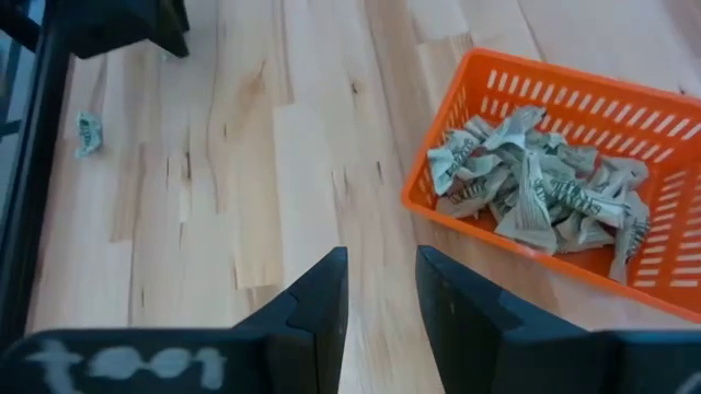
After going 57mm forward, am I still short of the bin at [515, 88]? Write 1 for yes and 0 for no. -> 1
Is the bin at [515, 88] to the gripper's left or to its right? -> Confirmed: right.
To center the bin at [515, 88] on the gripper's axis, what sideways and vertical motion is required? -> The gripper should go 93mm to the right and 46mm up.
